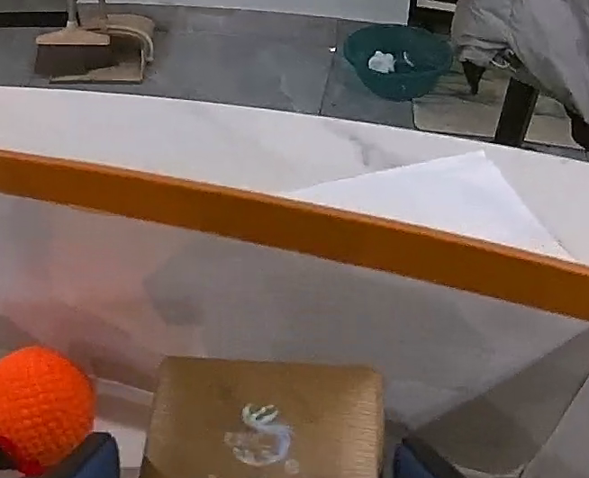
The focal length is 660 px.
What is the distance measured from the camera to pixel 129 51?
1732mm

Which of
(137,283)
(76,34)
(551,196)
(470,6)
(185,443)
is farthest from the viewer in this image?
(76,34)

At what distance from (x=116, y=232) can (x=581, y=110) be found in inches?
24.81

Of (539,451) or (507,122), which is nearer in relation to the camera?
(539,451)

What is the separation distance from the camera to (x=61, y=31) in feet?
5.743

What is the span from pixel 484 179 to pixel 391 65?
1420 mm

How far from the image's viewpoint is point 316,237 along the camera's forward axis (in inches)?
6.61

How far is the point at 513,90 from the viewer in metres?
0.813

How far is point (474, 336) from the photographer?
0.579ft

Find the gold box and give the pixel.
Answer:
[260, 473]

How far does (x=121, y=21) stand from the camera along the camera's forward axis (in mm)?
1811

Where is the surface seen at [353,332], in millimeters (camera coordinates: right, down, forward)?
(17, 26, 189)

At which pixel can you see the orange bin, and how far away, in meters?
[198, 211], 0.173 meters

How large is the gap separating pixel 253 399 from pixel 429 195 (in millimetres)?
204

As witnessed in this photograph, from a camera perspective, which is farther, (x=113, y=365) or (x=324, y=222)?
(x=113, y=365)

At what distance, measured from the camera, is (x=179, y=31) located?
6.053ft

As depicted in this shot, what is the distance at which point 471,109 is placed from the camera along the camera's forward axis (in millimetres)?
1611

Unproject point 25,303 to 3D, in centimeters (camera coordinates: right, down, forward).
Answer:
(-9.5, 2.2, 22.6)

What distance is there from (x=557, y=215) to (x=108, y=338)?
0.762 feet
